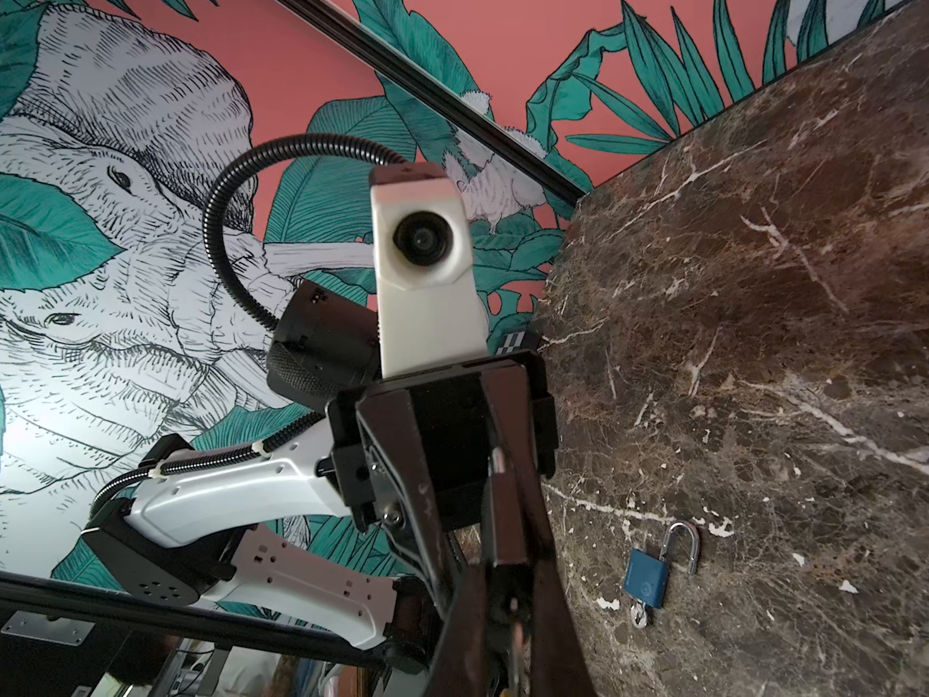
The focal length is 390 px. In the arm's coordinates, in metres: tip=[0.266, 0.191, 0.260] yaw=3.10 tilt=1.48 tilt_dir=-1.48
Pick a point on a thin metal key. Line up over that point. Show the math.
Thin metal key: pixel (517, 653)
Where the gripper would land: below the image
Gap right in the image ≈ 0.008 m
Gap up in the image ≈ -0.016 m (measured in the arm's xy plane; from this camera angle, the point appears above the landing spot)
Image right, in the arm's axes = (cos(yaw), sin(yaw)) = (cos(3.10), sin(3.10)) = (-0.999, 0.042)
Image up, in the arm's axes = (-sin(yaw), cos(yaw)) = (-0.042, -0.999)
Move = gap right * image right + gap up * image up = 0.008 * (-0.999, 0.042) + (-0.016) * (-0.042, -0.999) = (-0.007, 0.016) m
Goal = tip + move = (0.266, 0.191) + (-0.007, 0.016) = (0.259, 0.207) m
Distance to move = sqrt((-0.007)^2 + 0.016^2) = 0.017 m
Lined up before moving (within 0.02 m)? 0.017 < 0.02, so yes
